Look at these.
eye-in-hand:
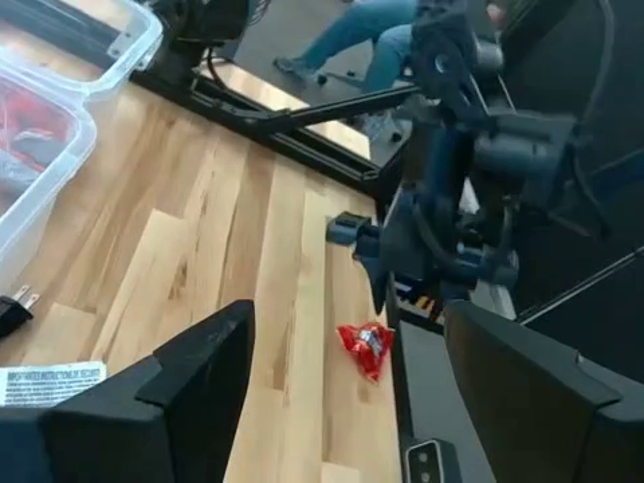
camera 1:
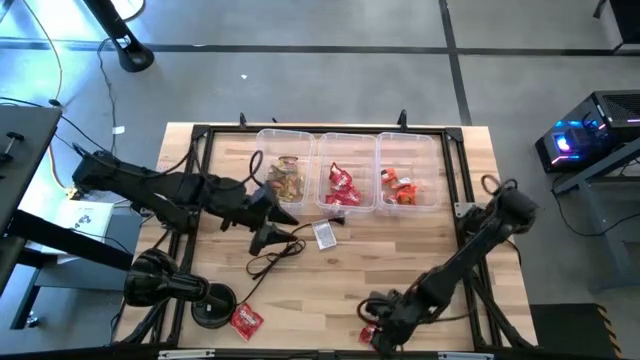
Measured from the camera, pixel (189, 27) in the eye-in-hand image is 53.3 cm away.
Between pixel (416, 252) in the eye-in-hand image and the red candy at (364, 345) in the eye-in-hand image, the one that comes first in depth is pixel (416, 252) in the eye-in-hand image.
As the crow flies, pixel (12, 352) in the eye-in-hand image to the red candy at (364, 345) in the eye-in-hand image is 33.5 cm.
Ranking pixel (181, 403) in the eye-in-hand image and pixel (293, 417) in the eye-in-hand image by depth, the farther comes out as pixel (293, 417) in the eye-in-hand image.
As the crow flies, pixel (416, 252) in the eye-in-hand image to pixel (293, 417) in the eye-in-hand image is 19.4 cm.
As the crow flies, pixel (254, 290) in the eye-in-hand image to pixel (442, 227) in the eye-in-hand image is 21.6 cm.
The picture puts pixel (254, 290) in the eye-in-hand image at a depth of 47.9 cm.
